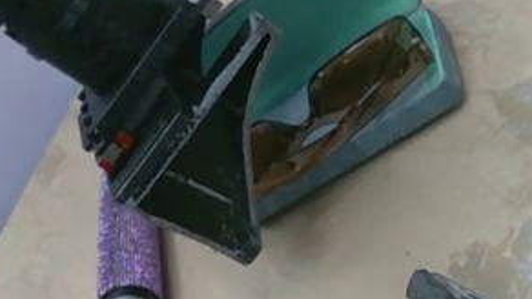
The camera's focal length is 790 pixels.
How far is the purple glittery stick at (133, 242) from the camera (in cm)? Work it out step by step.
Actual span: about 4.0 cm
Edges: (98, 241), (160, 243)
Span in the image = sqrt((160 - 98)^2 + (243 - 241)^2) = 62 px
Distance from the camera = focal length * actual span / span in the image = 790 * 4.0 / 62 = 51.0 cm
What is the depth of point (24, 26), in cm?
34.7
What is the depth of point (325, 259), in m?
0.416
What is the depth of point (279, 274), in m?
0.437
